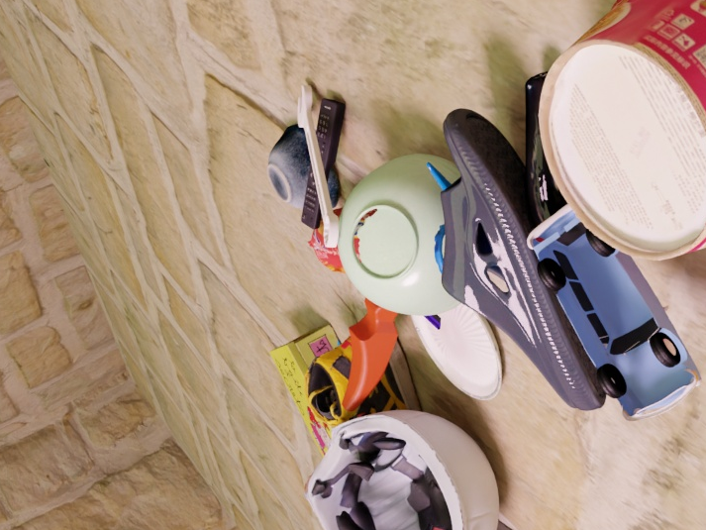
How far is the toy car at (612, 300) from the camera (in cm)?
61.4
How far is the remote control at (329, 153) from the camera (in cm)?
97.3
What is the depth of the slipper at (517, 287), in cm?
72.4
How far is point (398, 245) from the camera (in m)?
0.780
